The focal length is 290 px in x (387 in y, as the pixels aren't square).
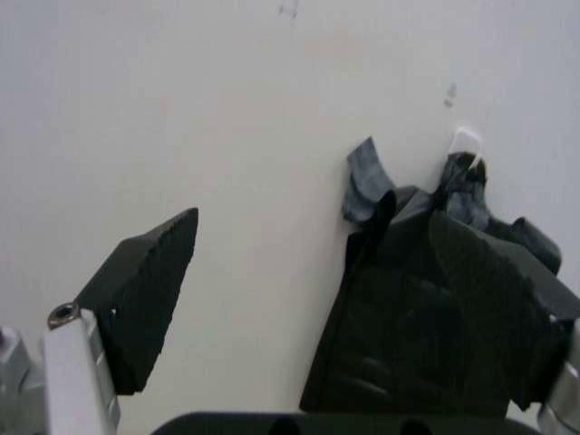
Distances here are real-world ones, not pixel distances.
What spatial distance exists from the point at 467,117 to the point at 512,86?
0.285 ft

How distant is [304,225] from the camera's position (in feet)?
1.589

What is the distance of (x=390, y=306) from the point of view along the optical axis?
471mm

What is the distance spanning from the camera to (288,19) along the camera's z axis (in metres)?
0.433

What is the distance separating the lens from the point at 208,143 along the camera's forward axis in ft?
1.461

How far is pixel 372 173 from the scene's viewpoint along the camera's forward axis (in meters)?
0.474

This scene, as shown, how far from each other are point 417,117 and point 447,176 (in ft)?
0.287

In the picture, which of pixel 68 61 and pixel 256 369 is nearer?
pixel 68 61

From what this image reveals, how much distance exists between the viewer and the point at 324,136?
0.466 metres

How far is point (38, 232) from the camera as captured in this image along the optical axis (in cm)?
43.3

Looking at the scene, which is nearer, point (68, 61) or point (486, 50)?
point (68, 61)

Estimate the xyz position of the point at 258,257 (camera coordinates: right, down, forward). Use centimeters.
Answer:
(-5.0, 4.5, 48.3)

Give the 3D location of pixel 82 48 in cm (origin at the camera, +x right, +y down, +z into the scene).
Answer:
(-28.7, -18.0, 40.3)

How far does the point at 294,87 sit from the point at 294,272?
223 mm

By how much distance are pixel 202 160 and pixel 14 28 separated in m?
0.272

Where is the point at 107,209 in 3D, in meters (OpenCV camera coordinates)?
(-0.275, -0.013, 0.441)

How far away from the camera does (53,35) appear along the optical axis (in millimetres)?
395

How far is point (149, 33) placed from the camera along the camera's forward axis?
0.411 m

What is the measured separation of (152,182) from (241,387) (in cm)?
30.0

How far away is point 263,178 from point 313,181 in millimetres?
80
